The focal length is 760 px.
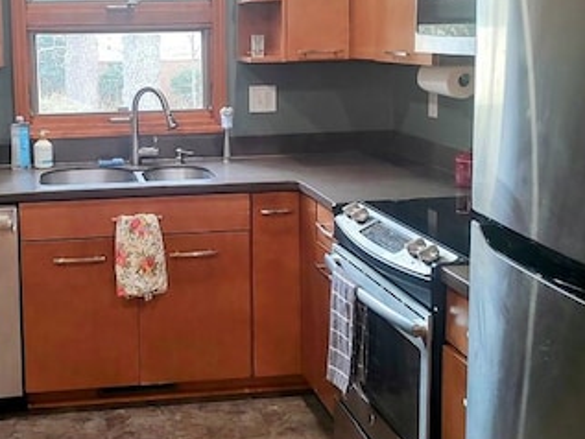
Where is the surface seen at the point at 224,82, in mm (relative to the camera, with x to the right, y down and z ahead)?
(-310, -629, 3445)

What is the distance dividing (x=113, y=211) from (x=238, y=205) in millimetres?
492

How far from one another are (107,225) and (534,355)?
193 cm

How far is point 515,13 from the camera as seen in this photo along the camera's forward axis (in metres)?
1.26

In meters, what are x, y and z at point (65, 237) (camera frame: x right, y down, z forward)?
(-0.86, 0.07, 2.84)

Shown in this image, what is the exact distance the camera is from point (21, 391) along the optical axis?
2.92 m

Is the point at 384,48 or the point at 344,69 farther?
the point at 344,69

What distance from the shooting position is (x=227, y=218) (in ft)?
9.85

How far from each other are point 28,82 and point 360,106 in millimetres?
1544

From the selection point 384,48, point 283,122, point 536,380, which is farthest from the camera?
point 283,122

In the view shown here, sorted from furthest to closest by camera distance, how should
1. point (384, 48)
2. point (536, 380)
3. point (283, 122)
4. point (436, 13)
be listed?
point (283, 122) → point (384, 48) → point (436, 13) → point (536, 380)

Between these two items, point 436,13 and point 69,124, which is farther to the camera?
point 69,124

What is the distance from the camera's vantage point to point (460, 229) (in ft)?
7.36

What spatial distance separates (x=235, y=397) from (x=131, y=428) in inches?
18.5

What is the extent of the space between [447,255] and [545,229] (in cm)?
78

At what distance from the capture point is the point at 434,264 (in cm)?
196

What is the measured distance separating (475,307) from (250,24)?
7.16ft

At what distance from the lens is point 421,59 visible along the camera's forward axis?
2.55 meters

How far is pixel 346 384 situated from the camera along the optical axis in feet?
8.03

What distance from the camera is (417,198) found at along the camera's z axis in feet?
8.70

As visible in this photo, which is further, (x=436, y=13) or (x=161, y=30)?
(x=161, y=30)

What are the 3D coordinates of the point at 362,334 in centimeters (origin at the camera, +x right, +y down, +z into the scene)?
(20, 34, 236)

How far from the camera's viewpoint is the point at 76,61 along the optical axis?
10.8 ft
